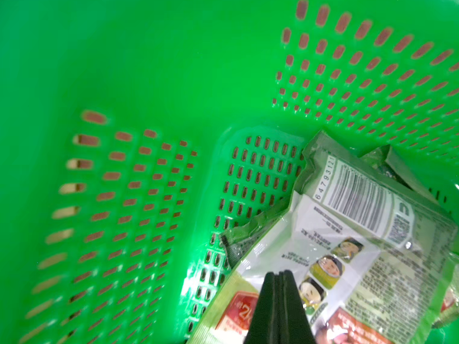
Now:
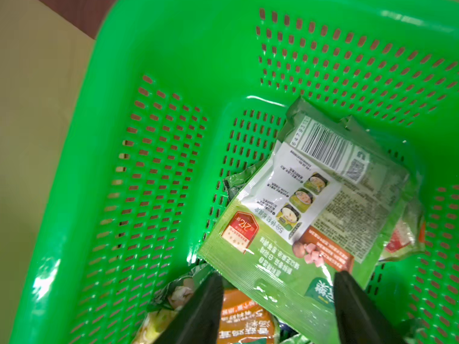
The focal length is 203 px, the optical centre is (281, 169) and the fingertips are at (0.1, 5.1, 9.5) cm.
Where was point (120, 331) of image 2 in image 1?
out of view
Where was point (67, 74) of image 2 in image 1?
out of view
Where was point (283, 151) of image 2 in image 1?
[305, 207]
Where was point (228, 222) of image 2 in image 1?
[224, 310]
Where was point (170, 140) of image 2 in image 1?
[143, 199]
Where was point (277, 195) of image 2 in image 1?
[293, 266]
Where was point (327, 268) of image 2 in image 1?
out of view
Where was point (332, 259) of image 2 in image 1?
out of view
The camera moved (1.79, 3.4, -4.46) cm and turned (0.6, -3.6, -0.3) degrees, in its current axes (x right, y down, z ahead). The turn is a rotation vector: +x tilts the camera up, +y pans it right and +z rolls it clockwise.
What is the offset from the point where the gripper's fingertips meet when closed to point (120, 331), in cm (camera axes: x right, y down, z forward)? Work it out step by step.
Same point in image 1: out of view, so can't triangulate
Depth ≈ 14.2 cm
Right of the camera ≈ -11.2 cm
Down from the camera ≈ 10.6 cm
From the fingertips = (right, down, depth) - fingertips = (-11.2, 10.6, 14.2) - (0.1, 5.1, 9.5) = (-11.3, 5.5, 4.7) cm
Between the fingers? no
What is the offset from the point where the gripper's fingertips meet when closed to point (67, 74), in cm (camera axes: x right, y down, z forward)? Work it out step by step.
Same point in image 1: out of view, so can't triangulate
Depth ≈ 14.3 cm
Right of the camera ≈ -15.1 cm
Down from the camera ≈ -6.3 cm
From the fingertips = (right, down, depth) - fingertips = (-15.1, -6.3, 14.3) - (0.1, 5.1, 9.5) = (-15.2, -11.4, 4.8) cm
Between the fingers? no
